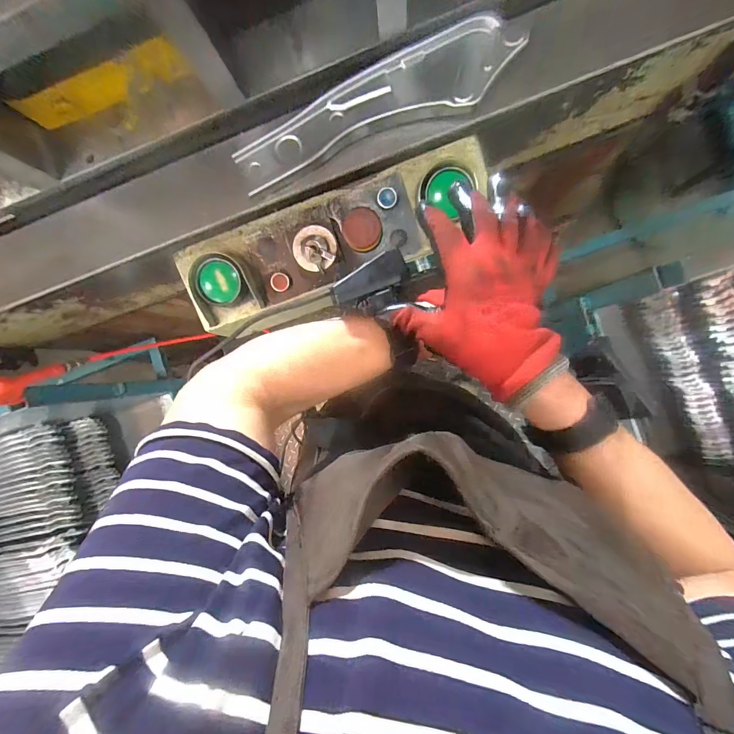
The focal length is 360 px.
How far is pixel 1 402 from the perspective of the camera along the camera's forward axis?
24.84 inches

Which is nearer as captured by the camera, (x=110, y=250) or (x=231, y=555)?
(x=231, y=555)

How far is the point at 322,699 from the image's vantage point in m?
0.12

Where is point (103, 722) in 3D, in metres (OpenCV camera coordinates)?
(-0.084, 0.113, 0.115)

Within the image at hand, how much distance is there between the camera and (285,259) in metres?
0.57

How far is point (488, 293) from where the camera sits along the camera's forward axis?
0.26m

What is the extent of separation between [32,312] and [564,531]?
848 mm

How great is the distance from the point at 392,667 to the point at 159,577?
0.338ft

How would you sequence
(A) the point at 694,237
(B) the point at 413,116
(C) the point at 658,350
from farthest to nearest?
(A) the point at 694,237 > (C) the point at 658,350 > (B) the point at 413,116

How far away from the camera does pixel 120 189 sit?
58.4cm

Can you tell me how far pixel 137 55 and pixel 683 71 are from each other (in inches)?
31.15

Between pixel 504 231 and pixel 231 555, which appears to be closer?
pixel 231 555

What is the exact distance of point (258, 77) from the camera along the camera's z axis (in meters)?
0.51

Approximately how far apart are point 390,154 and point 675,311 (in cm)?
69.8

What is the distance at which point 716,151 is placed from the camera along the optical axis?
132.3cm

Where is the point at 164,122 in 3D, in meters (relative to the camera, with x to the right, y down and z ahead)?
(-0.299, -0.360, 0.535)

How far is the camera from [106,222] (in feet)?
2.02

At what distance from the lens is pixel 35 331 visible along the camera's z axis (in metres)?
0.74

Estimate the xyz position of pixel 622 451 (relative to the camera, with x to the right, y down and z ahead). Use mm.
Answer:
(191, 63, 271)

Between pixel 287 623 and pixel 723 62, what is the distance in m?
0.89

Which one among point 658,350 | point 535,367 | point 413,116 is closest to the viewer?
point 535,367

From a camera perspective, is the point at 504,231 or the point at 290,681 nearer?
the point at 290,681

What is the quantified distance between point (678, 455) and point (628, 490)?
2.711 feet
